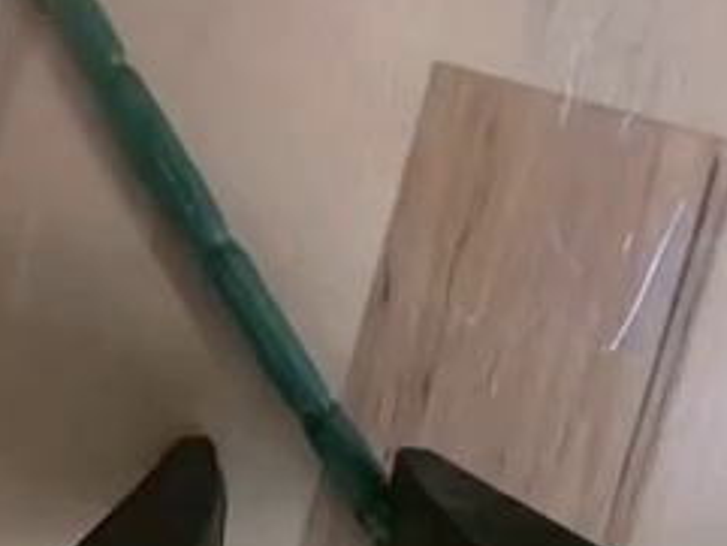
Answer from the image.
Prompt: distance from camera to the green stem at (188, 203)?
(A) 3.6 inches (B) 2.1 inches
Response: (A)

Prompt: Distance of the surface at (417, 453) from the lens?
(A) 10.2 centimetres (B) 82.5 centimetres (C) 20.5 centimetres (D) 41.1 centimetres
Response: (A)

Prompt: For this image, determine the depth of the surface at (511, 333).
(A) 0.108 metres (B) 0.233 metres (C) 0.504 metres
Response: (A)

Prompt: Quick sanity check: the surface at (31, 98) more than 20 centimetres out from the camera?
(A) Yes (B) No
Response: (B)

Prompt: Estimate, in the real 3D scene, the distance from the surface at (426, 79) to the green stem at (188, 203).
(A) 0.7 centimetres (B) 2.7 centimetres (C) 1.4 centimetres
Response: (B)

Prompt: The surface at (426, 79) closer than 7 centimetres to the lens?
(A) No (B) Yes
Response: (A)

